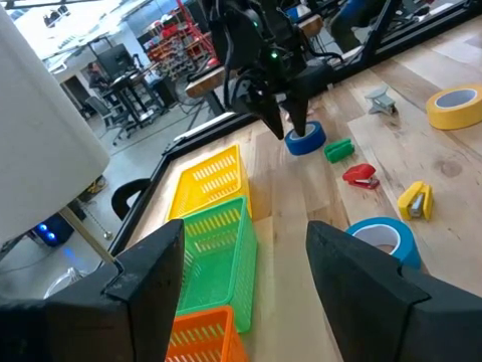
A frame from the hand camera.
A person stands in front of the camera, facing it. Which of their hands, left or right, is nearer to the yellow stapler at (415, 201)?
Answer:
left
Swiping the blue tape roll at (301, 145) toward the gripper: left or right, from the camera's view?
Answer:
left
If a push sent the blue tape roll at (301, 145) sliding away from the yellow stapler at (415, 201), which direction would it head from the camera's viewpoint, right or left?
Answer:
left
